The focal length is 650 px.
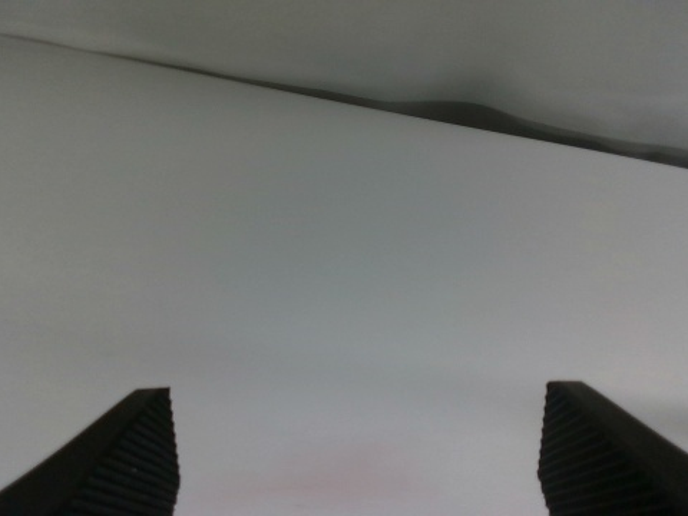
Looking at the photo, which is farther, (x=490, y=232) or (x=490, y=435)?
(x=490, y=232)

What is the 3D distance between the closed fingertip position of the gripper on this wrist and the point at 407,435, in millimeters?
305

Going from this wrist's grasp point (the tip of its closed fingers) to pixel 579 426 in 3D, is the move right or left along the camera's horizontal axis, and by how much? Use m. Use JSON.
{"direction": "right", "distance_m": 0.032}

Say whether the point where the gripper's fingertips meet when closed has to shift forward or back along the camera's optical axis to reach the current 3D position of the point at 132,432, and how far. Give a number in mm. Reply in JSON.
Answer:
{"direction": "back", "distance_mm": 22}

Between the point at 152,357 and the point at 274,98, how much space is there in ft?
0.687

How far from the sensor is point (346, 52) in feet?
1.481

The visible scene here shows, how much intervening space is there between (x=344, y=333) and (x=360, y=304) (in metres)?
0.023

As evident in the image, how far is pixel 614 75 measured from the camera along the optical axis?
1.509 feet

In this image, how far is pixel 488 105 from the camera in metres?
0.502

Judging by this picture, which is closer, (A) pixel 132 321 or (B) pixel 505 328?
(A) pixel 132 321

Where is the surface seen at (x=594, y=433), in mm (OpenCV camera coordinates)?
(37, 26, 97)

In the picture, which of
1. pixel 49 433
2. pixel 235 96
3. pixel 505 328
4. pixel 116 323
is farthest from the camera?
pixel 235 96

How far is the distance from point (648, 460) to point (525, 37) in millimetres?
390

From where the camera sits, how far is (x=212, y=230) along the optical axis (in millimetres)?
443

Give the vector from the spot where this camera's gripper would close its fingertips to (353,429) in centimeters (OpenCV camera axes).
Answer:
(0.1, 7.5, 28.9)

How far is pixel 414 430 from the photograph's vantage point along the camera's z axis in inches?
16.22

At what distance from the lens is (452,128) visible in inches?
19.36

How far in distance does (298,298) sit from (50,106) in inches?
8.87

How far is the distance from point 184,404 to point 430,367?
6.30 inches

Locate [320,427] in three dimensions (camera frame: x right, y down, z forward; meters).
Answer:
(-0.015, 0.107, 0.406)

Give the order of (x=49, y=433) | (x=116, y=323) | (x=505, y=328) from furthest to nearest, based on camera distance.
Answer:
1. (x=505, y=328)
2. (x=116, y=323)
3. (x=49, y=433)

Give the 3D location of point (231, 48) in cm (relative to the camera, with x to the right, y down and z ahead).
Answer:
(-7.9, -14.7, 45.4)

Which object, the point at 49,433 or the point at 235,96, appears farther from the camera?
the point at 235,96

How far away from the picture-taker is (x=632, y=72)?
1.501 feet

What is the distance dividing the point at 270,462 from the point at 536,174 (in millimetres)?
281

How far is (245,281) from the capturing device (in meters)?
0.434

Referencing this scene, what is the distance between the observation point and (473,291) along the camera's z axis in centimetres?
44.9
